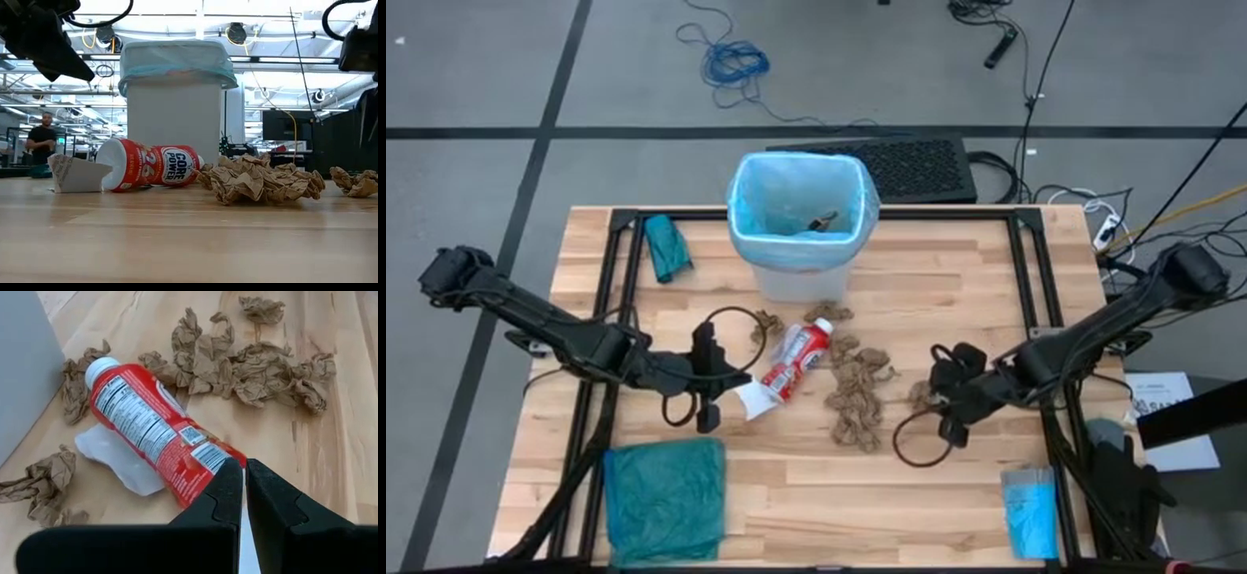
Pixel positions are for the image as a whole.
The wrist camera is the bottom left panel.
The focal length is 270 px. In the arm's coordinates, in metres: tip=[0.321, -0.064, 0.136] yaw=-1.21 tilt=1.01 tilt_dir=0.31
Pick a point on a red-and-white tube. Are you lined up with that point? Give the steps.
Red-and-white tube: pixel (156, 431)
Where the gripper would land if it went straight down: (220, 554)
Error right in the image ≈ -0.054 m
Error up in the image ≈ 0.074 m
Image right, in the arm's axes = (cos(yaw), sin(yaw)) = (cos(-1.21), sin(-1.21)) = (0.353, -0.936)
Image up, in the arm's axes = (-sin(yaw), cos(yaw)) = (0.936, 0.353)
Move = error right × image right + error up × image up = -0.054 × (0.353, -0.936) + 0.074 × (0.936, 0.353) = (0.050, 0.077) m
Goal = tip + move = (0.321, -0.064) + (0.050, 0.077) = (0.371, 0.013) m
Length of the move = √(0.050² + 0.077²) = 0.092 m
Lined up (within 0.02 m)? 0.092 ≥ 0.02, so no
